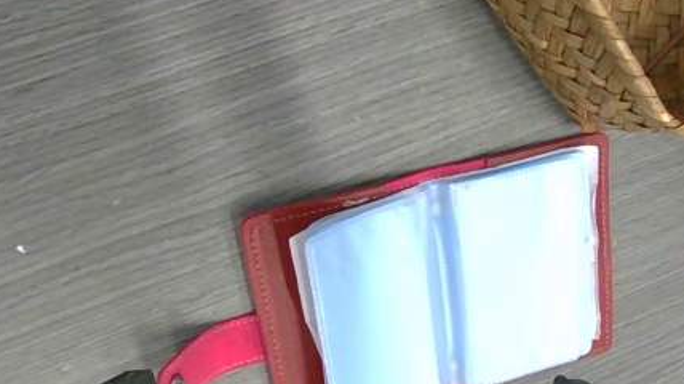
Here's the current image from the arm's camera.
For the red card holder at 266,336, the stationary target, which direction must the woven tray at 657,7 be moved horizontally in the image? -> left
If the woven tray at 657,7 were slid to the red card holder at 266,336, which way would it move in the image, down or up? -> down
